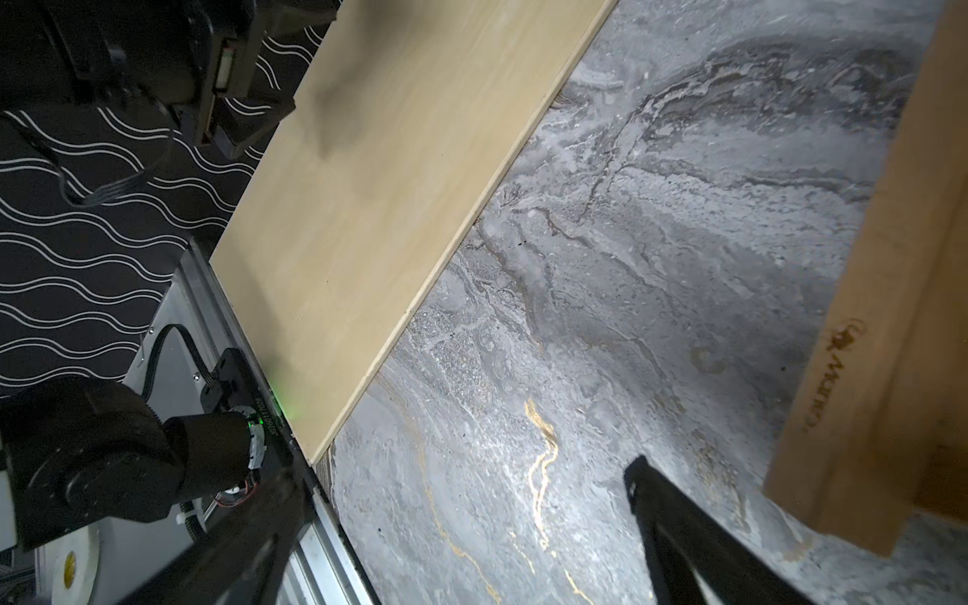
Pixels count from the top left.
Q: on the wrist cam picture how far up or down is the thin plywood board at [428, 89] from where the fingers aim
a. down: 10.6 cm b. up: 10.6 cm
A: b. up: 10.6 cm
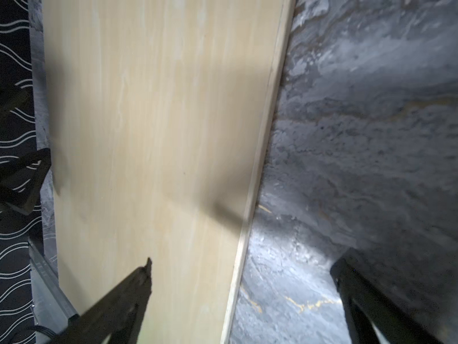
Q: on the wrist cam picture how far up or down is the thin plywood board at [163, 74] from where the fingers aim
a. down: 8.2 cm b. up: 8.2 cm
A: b. up: 8.2 cm
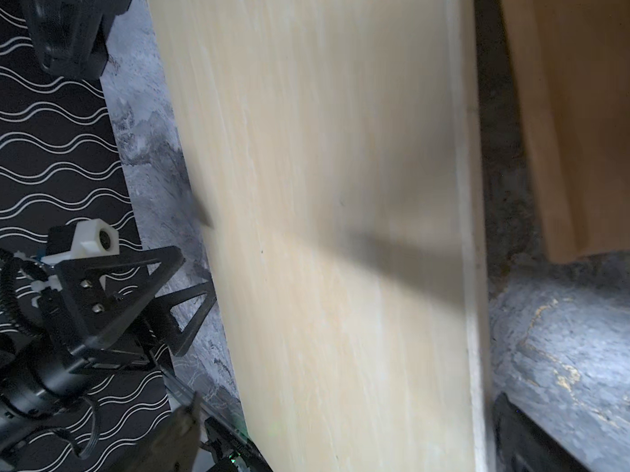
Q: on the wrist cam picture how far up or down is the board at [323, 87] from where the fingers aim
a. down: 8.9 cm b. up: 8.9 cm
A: b. up: 8.9 cm
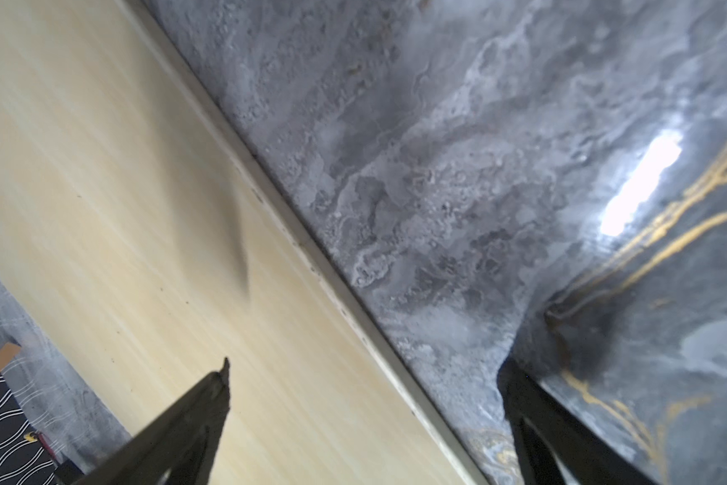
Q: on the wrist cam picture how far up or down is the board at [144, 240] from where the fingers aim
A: Up: 1.8 cm.
